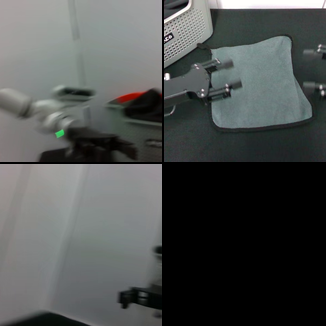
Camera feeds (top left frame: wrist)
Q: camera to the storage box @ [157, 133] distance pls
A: About 0.494 m
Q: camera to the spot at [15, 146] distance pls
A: About 0.823 m
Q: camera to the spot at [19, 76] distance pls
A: About 0.783 m
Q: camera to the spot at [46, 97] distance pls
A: About 0.791 m
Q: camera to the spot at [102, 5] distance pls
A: About 0.757 m
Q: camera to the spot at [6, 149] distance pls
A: About 0.823 m
